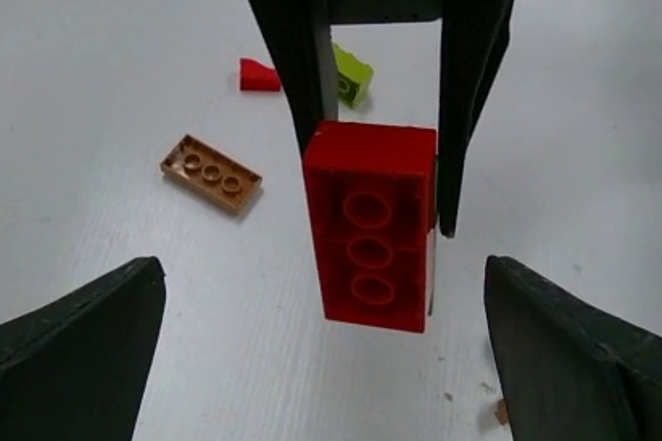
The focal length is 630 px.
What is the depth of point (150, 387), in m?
0.373
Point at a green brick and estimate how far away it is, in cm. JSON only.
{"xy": [351, 71], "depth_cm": 48.0}
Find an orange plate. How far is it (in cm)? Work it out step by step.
Location: (195, 164)
Opposite edges: (171, 150), (251, 197)
Size in the image = √((251 − 171)² + (197 − 150)²) = 93 px
True size ≈ 6.7 cm
Distance = focal length × true size ÷ size in the image = 630 × 6.7 ÷ 93 = 45.4 cm
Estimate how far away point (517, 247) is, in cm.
46.6
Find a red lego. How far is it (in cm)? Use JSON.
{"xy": [369, 173], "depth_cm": 15.5}
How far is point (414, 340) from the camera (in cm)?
41.7
